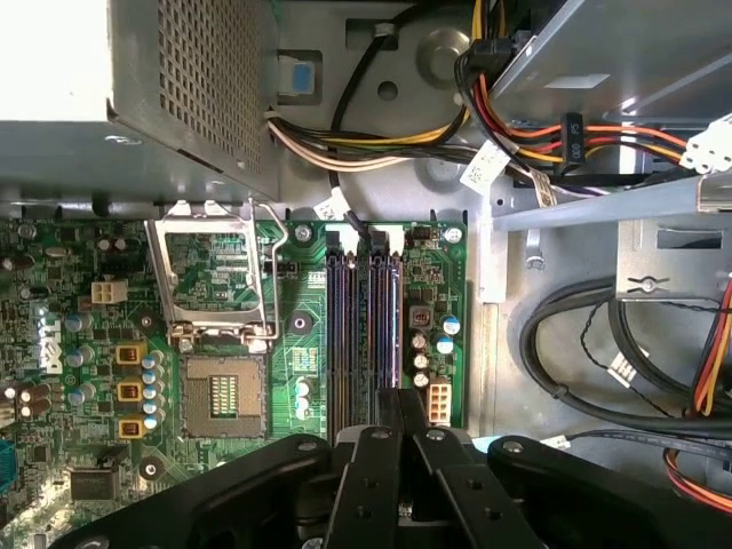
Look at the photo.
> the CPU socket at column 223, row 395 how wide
40 millimeters
